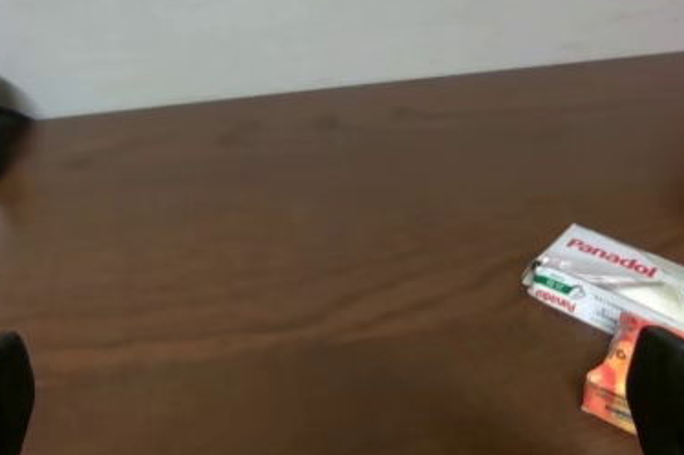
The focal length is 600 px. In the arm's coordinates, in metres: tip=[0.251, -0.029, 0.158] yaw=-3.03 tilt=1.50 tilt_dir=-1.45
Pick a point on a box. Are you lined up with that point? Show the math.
Box: pixel (666, 302)
Where the gripper would land if it went straight down: below the image
Gap right in the image ≈ 0.167 m
Gap up in the image ≈ 0.173 m
Image right, in the arm's axes = (cos(yaw), sin(yaw)) = (cos(-3.03), sin(-3.03)) = (-0.994, -0.111)
Image up, in the arm's axes = (-sin(yaw), cos(yaw)) = (0.111, -0.994)
Move = gap right · image right + gap up · image up = 0.167 · (-0.994, -0.111) + 0.173 · (0.111, -0.994) = (-0.147, -0.190) m
Target = tip + move = (0.251, -0.029) + (-0.147, -0.190) = (0.104, -0.219) m
Length of the move = √((-0.147)² + (-0.190)²) = 0.240 m
Lined up (within 0.02 m)? 0.240 ≥ 0.02, so no
